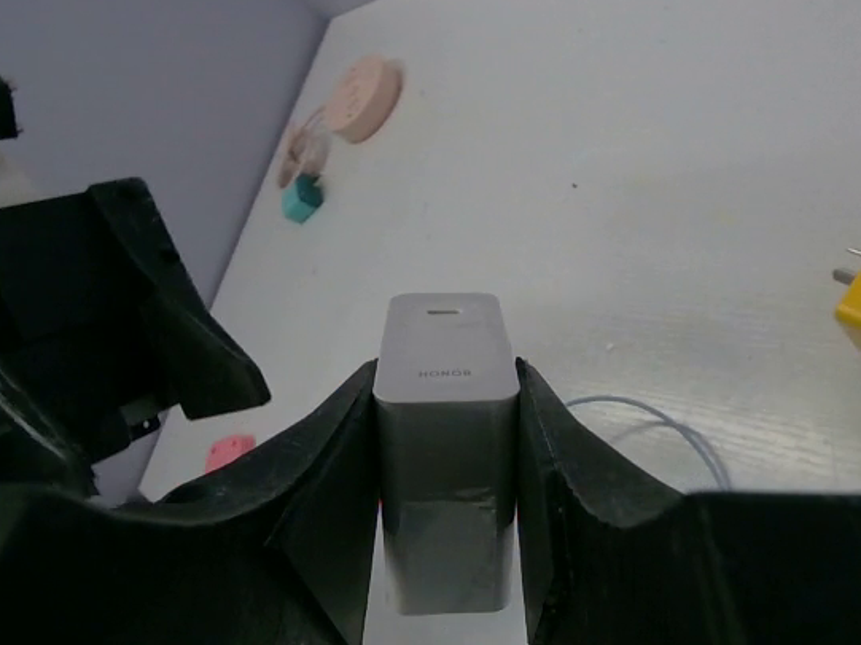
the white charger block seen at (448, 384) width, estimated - 26 mm.
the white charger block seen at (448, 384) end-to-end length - 72 mm.
